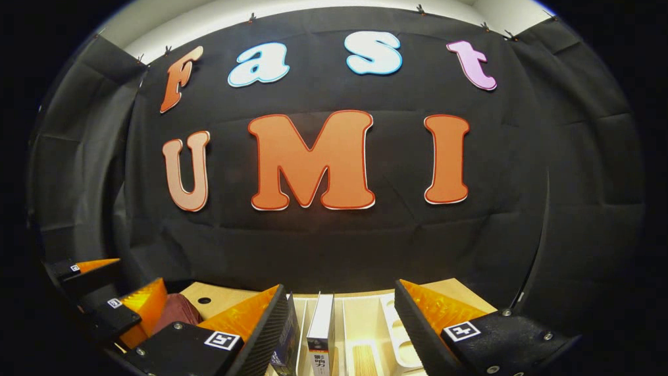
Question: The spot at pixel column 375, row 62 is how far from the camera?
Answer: 52.4 cm

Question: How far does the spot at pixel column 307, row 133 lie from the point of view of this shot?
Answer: 52.7 cm

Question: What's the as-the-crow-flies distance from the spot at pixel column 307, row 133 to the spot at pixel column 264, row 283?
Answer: 52.9 cm

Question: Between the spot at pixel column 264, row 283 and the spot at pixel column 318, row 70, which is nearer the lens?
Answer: The spot at pixel column 318, row 70

